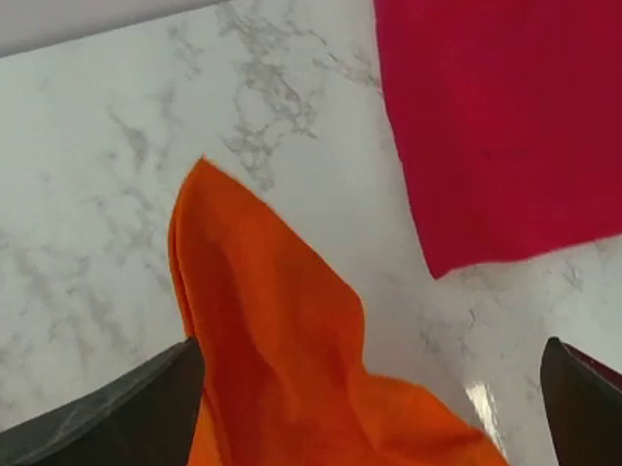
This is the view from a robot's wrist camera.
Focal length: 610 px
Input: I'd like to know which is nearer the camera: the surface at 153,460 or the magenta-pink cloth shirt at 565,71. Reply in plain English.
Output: It's the surface at 153,460.
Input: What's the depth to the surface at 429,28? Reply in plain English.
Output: Looks like 15.6 inches.
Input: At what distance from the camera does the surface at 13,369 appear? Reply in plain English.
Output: The surface at 13,369 sits about 17.8 inches away.
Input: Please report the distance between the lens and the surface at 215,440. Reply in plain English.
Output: It's about 17.1 inches away.
